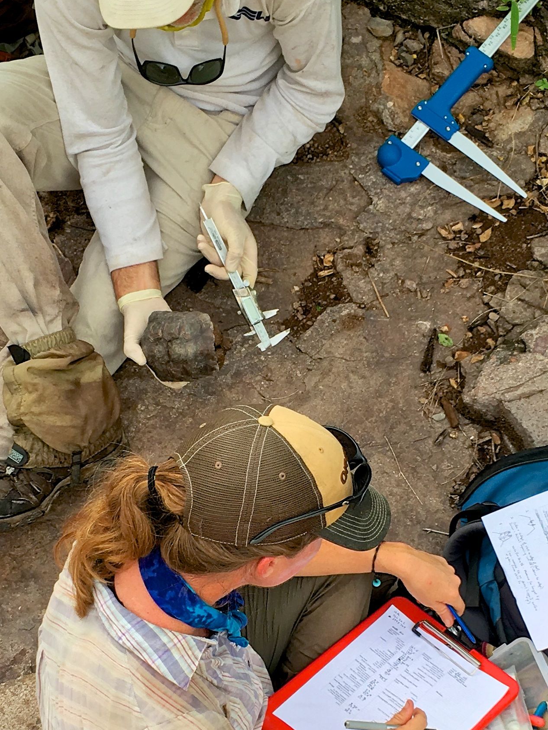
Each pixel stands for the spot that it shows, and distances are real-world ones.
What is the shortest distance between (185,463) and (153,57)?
166 centimetres

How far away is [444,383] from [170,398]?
0.89 m

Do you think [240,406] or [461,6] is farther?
[461,6]

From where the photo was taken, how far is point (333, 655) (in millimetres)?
2597

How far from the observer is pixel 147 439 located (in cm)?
325

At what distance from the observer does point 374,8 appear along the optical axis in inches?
144

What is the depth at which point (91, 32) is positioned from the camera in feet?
9.42

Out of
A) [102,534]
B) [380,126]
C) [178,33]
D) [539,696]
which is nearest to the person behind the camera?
[102,534]

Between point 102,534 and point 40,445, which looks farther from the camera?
point 40,445

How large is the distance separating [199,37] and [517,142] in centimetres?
118

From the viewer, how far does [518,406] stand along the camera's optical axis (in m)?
3.08

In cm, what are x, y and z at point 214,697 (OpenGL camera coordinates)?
(-13, -72, -214)

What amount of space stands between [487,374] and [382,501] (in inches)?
29.5

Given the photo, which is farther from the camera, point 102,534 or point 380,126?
point 380,126

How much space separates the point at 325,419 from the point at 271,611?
0.76 meters

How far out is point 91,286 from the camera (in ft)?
10.6

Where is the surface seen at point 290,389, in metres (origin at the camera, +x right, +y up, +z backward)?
(0.05, -0.08, -3.26)

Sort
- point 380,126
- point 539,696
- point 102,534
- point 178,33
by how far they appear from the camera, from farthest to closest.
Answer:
point 380,126 > point 178,33 > point 539,696 > point 102,534

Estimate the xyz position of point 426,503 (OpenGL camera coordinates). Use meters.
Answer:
(0.47, -0.43, -3.07)

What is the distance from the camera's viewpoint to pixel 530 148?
348 cm

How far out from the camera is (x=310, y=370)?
129 inches

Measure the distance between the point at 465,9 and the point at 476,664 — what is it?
7.42ft

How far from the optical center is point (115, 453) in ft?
10.6
